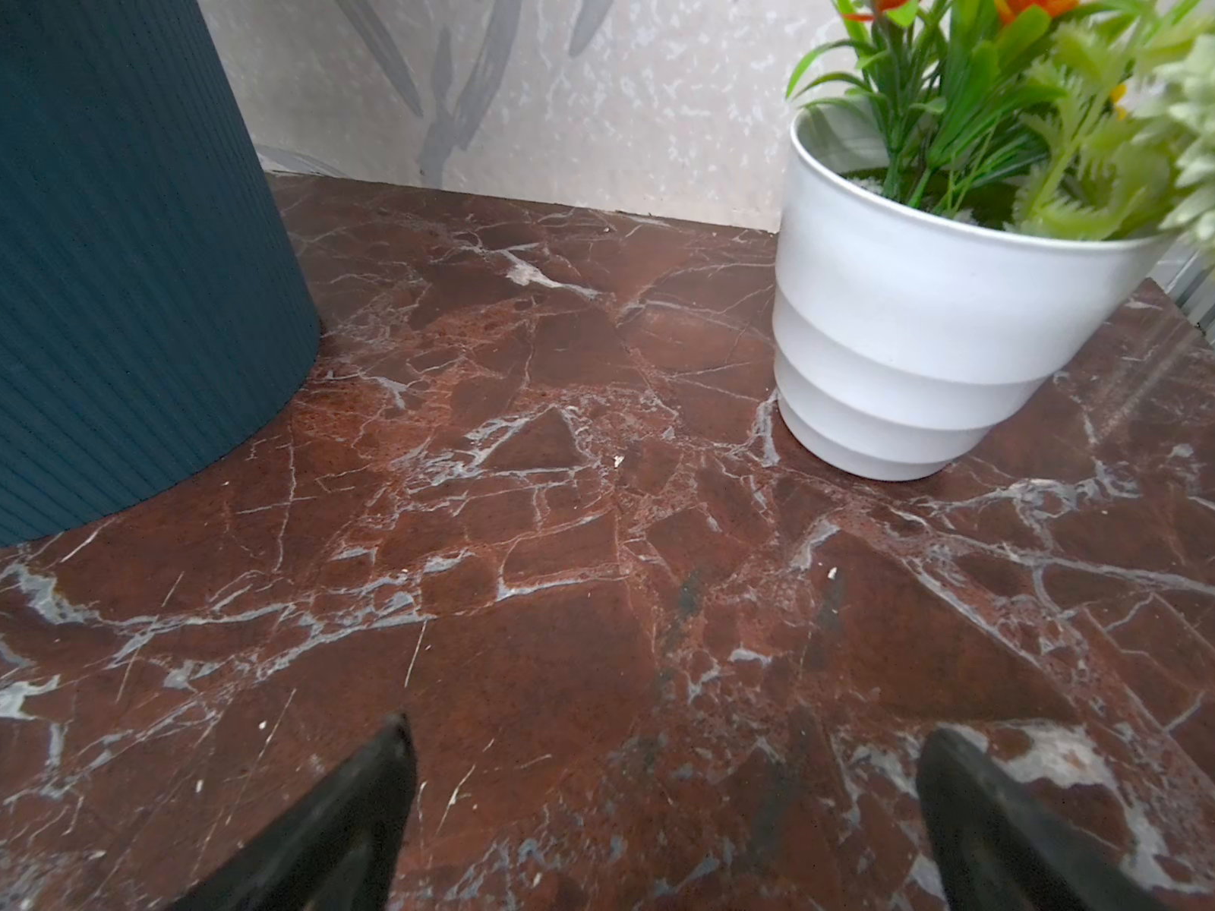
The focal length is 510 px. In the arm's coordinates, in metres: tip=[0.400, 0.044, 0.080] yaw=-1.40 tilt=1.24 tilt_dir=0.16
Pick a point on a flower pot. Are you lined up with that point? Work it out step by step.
Flower pot: at (933, 314)
Where the gripper would land if lowered vertically: (643, 837)
Offset right in the image: about 0.085 m
Offset up in the image: about 0.110 m
Image right, in the arm's axes = (cos(yaw), sin(yaw)) = (cos(-1.40), sin(-1.40)) = (0.170, -0.985)
Image up, in the arm's axes = (-sin(yaw), cos(yaw)) = (0.985, 0.170)
Move = offset right * image right + offset up * image up = 0.085 * (0.170, -0.985) + 0.110 * (0.985, 0.170) = (0.123, -0.065) m
Goal = tip + move = (0.400, 0.044) + (0.123, -0.065) = (0.523, -0.021) m
Distance to move = sqrt(0.123^2 + (-0.065)^2) = 0.139 m
Lined up (within 0.02 m)? 0.139 >= 0.02, so no
